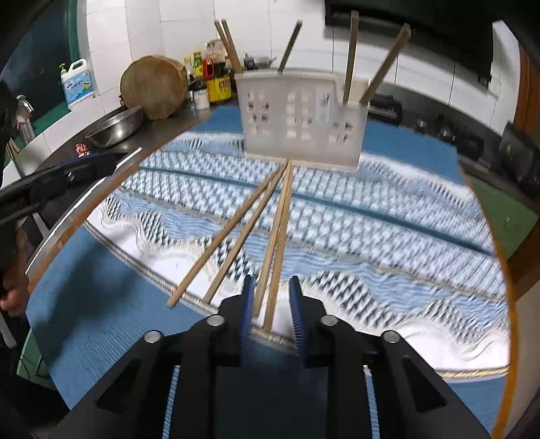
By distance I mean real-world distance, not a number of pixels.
point-to-point distance pixel column 443, row 182–pixel column 233, row 234 - 382 mm
depth to pixel column 262, row 238 - 222 mm
spatial distance pixel column 262, row 238 to pixel column 314, row 380 - 149 mm
